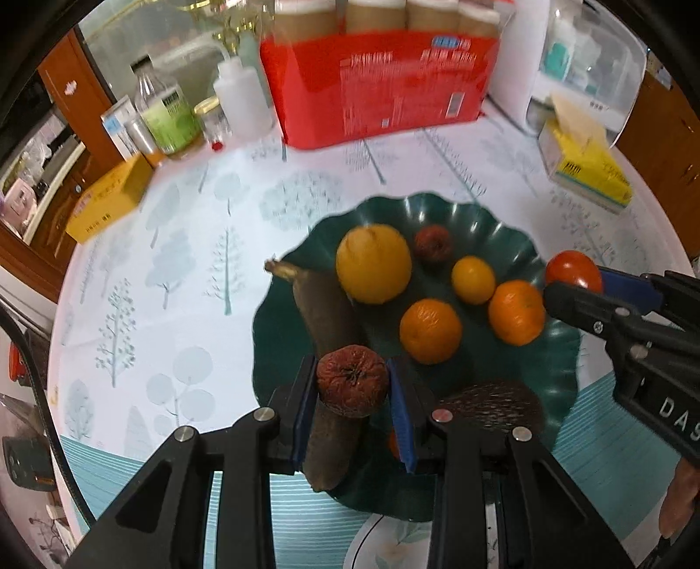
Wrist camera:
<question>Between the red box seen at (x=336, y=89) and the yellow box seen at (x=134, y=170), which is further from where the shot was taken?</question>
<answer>The yellow box.</answer>
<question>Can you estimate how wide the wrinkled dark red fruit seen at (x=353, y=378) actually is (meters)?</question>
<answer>Approximately 0.029 meters.</answer>
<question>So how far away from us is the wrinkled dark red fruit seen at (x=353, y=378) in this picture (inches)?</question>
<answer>I'd estimate 4.1 inches.</answer>
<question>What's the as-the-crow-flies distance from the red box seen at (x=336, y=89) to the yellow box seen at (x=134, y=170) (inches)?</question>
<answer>13.1 inches</answer>
